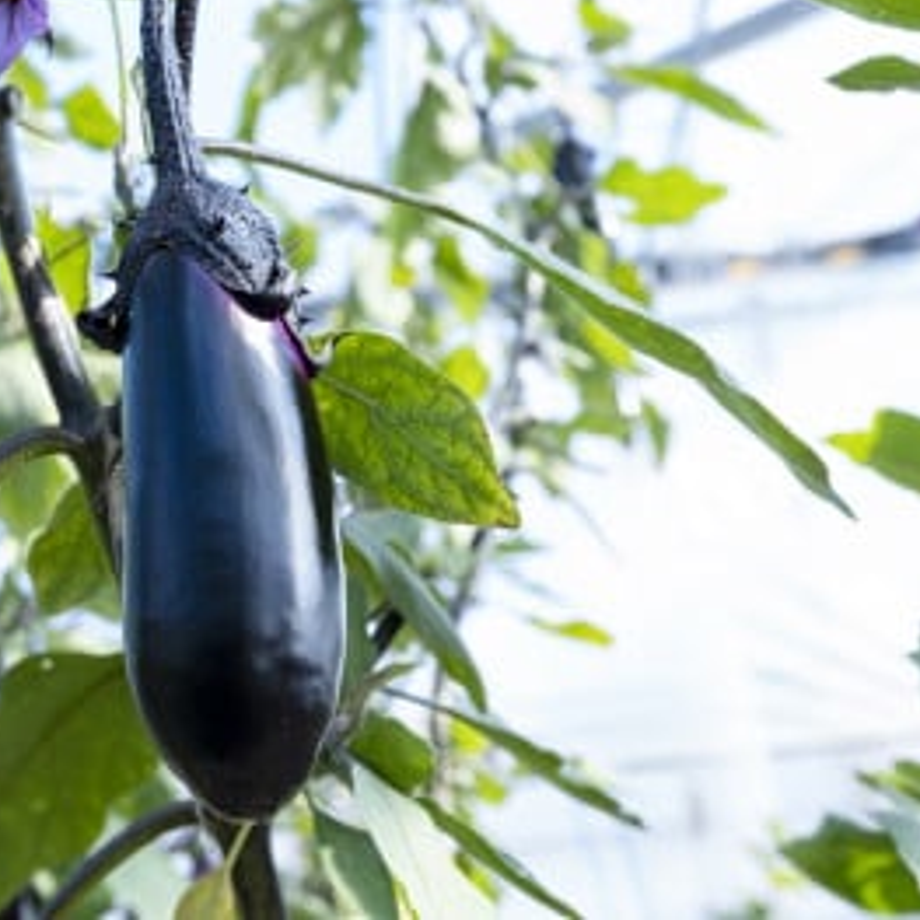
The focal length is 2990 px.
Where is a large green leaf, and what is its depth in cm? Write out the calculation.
Position in the image: (606, 316)
Edge pixels: (208, 141), (844, 505)
Size in the image = √((844 - 208)² + (505 - 141)²) = 733 px
True size ≈ 17.8 cm
Depth = focal length × true size / size in the image = 2990 × 17.8 / 733 = 72.6 cm
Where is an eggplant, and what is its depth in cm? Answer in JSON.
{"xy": [218, 466], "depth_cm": 61.2}
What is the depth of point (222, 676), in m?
0.588
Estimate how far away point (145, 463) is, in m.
0.621
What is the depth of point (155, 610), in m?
0.596
